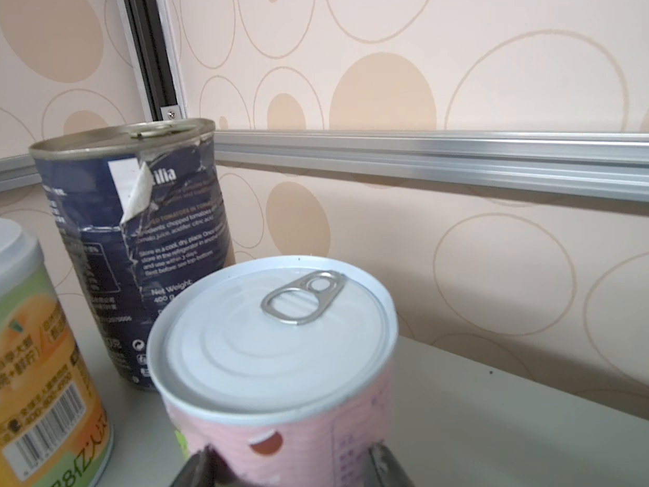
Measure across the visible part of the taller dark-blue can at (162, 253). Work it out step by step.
Actual size ≈ 6.4 cm
Edge pixels: (74, 266), (229, 244)
Apparent size = √((229 - 74)² + (266 - 244)²) = 157 px
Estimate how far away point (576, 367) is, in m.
0.272
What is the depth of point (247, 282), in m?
0.125
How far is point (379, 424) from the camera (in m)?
0.091
